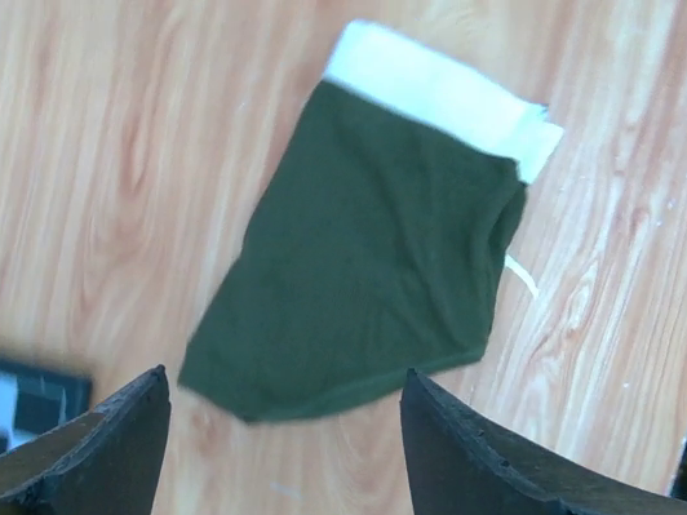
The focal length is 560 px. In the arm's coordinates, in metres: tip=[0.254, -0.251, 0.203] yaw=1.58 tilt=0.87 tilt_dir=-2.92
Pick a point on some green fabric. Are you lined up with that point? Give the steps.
Green fabric: pixel (354, 300)
Spot straight below the gripper: (360, 331)
Gap right in the image ≈ -0.004 m
Gap up in the image ≈ 0.019 m
Image right, in the arm's axes = (cos(yaw), sin(yaw)) = (cos(1.58), sin(1.58)) = (-0.009, 1.000)
Image up, in the arm's axes = (-sin(yaw), cos(yaw)) = (-1.000, -0.009)
Move = gap right × image right + gap up × image up = -0.004 × (-0.009, 1.000) + 0.019 × (-1.000, -0.009) = (-0.019, -0.004) m
Goal = tip + move = (0.254, -0.251) + (-0.019, -0.004) = (0.235, -0.255) m
Distance to move = √((-0.019)² + (-0.004)²) = 0.019 m
Lined up (within 0.02 m)? 0.019 < 0.02, so yes
